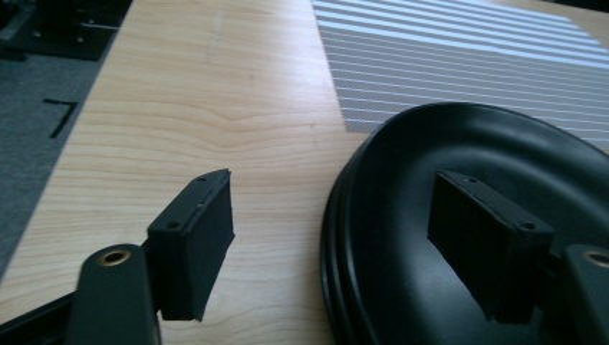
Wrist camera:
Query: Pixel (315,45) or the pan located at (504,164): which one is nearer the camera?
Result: The pan located at (504,164) is nearer the lens.
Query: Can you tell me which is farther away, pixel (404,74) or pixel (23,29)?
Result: Probably pixel (23,29).
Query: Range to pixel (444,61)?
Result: 329 mm.
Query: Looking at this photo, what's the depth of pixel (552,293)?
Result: 64 mm from the camera.
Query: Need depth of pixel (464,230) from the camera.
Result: Looks like 84 mm.
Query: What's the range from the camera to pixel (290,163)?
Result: Estimated at 202 mm.
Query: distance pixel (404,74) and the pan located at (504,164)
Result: About 134 mm, straight-line.
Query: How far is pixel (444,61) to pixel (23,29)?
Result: They're about 1551 mm apart.
